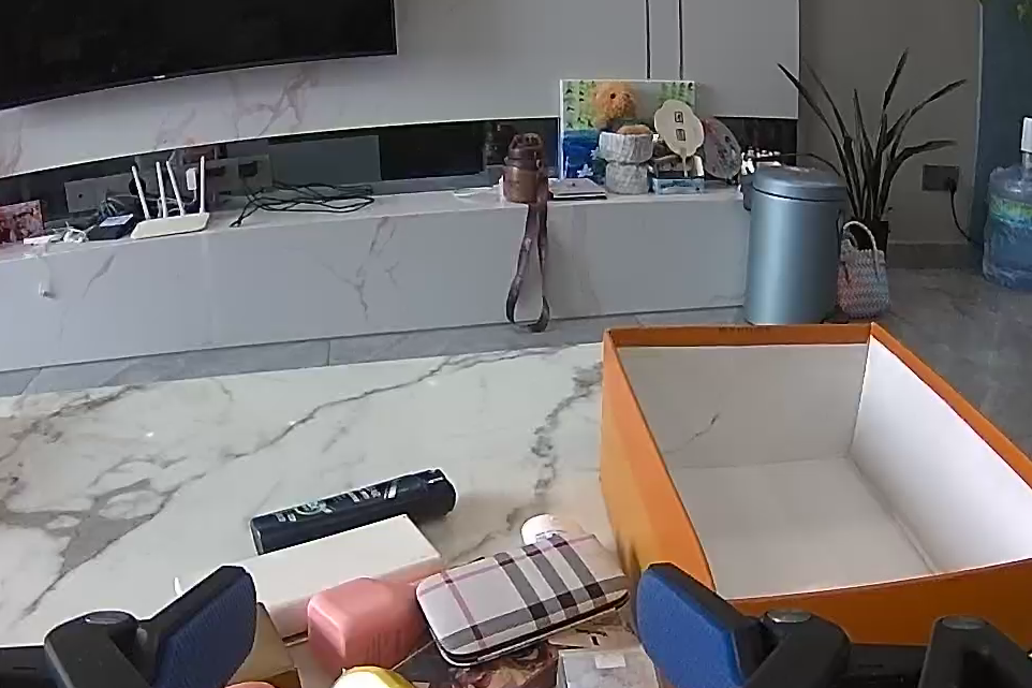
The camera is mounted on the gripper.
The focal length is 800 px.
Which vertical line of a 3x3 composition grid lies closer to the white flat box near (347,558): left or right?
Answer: left
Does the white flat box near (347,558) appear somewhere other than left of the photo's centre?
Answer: no
